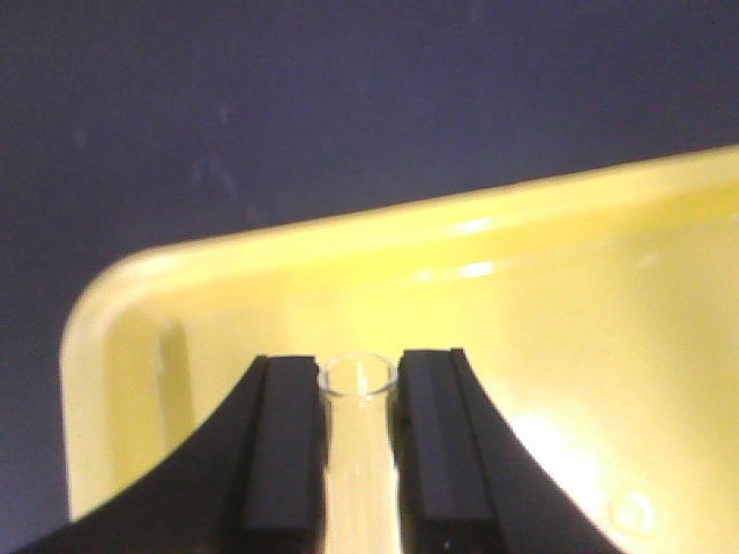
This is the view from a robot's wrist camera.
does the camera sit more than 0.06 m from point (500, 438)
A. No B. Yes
B
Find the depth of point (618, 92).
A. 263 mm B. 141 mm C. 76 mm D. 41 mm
A
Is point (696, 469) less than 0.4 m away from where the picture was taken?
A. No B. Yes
B
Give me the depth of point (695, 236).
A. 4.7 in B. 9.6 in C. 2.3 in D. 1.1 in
B
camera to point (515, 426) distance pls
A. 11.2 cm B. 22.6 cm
B
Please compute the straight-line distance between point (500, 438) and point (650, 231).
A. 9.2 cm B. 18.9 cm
B
